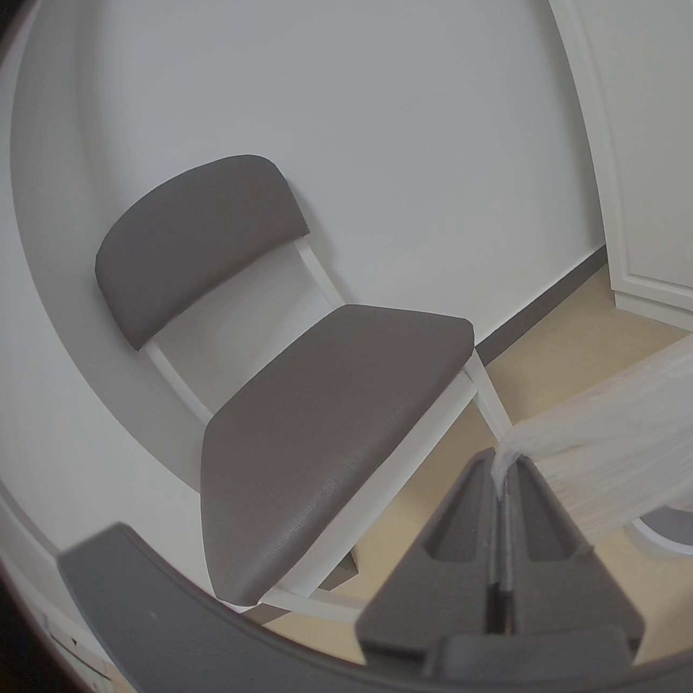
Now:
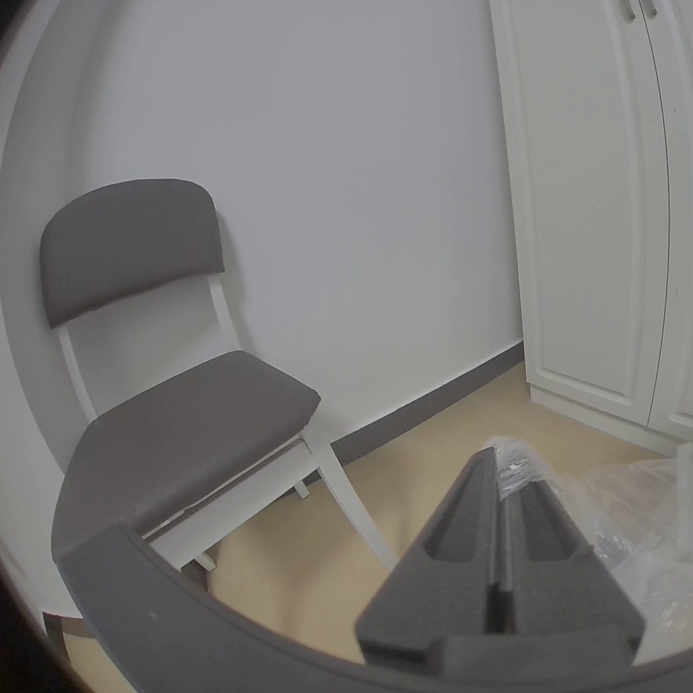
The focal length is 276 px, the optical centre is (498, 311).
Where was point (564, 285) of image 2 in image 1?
[648, 187]
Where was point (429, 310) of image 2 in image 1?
[509, 230]
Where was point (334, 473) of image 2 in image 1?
[488, 394]
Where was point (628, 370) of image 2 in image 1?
out of view
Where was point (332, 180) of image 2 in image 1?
[391, 118]
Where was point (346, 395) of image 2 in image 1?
hidden
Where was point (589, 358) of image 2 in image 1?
[677, 259]
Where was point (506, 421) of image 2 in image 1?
[597, 329]
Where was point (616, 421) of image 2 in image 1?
out of view
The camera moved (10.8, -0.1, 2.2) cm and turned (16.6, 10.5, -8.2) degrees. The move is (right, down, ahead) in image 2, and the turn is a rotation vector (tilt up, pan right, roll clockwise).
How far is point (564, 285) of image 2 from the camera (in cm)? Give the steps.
Match in image 1: (648, 187)
Lens distortion: too large to triangulate
Depth by eye ≈ 67.9 cm
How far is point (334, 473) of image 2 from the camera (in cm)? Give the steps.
Match in image 1: (488, 394)
Lens distortion: too large to triangulate
Depth by eye ≈ 28.7 cm
